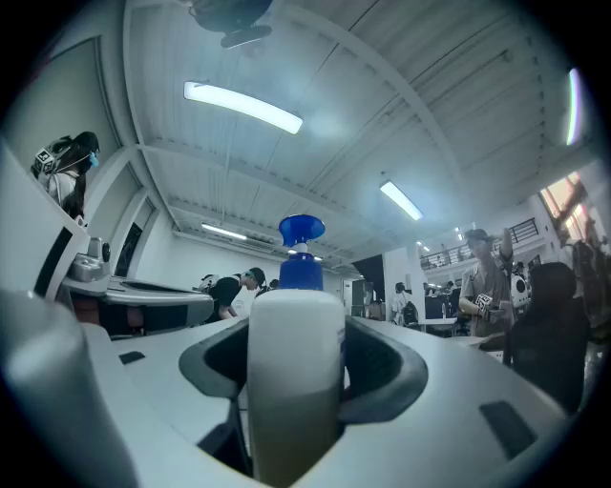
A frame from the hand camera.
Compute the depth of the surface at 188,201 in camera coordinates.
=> 269.9 centimetres, roughly.
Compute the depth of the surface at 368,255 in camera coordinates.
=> 412.5 centimetres, roughly.
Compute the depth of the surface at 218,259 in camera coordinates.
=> 415.4 centimetres, roughly.
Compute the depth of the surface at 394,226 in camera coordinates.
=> 300.2 centimetres, roughly.
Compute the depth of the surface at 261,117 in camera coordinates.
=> 102.5 centimetres, roughly.
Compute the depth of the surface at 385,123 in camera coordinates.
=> 114.4 centimetres, roughly.
